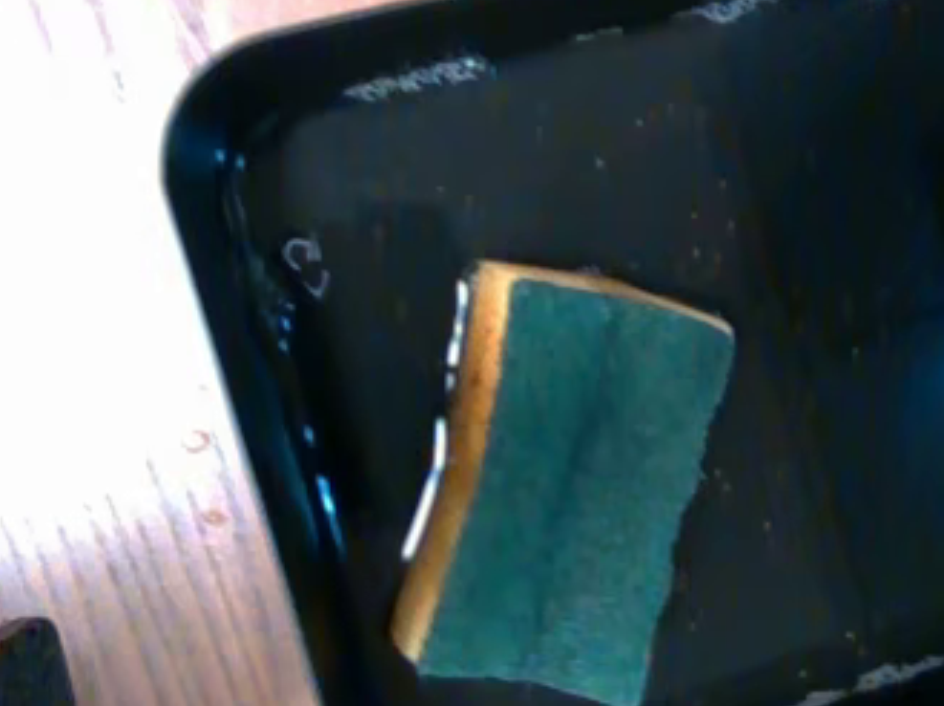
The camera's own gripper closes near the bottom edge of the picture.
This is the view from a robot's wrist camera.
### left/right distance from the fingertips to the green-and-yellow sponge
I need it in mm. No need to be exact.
About 12mm to the right.

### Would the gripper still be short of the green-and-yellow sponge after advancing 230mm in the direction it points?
nope

